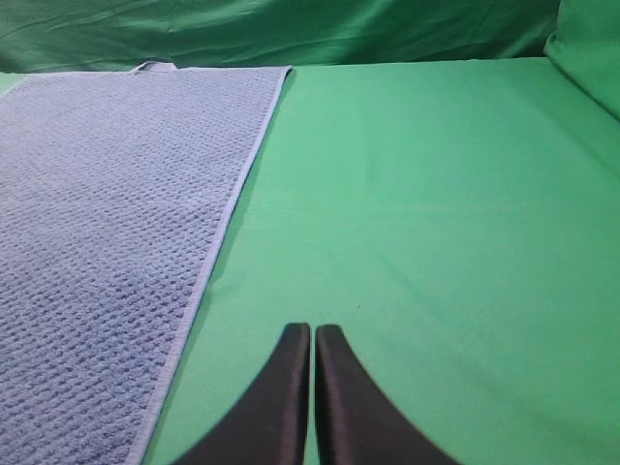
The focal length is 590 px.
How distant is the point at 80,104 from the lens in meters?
0.641

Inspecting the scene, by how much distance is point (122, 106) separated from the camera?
0.631 m

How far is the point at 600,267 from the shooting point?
1.258 ft

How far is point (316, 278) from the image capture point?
38.7 cm

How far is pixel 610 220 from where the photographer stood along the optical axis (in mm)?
427

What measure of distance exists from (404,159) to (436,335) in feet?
0.706

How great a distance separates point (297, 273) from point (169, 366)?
107 millimetres

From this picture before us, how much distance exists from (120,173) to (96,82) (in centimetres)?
24.6

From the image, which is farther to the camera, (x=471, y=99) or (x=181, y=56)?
(x=181, y=56)

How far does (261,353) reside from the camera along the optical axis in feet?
1.100

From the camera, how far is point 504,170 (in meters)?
0.491

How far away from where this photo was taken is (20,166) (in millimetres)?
523

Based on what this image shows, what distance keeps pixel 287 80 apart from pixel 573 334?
43.8cm

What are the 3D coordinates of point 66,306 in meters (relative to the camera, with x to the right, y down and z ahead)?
(-0.146, 0.036, 0.371)

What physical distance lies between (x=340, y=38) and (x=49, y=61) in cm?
41.5

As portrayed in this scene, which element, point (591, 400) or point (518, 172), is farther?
point (518, 172)

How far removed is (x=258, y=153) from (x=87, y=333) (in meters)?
0.242

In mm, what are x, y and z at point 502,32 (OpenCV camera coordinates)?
(269, -287, 786)

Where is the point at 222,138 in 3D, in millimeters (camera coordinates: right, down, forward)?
(-73, -106, 560)

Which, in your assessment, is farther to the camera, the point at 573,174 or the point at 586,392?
the point at 573,174

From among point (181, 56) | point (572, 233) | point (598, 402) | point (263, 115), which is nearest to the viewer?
point (598, 402)

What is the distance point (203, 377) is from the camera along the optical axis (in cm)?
32.3

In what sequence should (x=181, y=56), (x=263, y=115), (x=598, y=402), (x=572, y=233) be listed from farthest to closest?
1. (x=181, y=56)
2. (x=263, y=115)
3. (x=572, y=233)
4. (x=598, y=402)
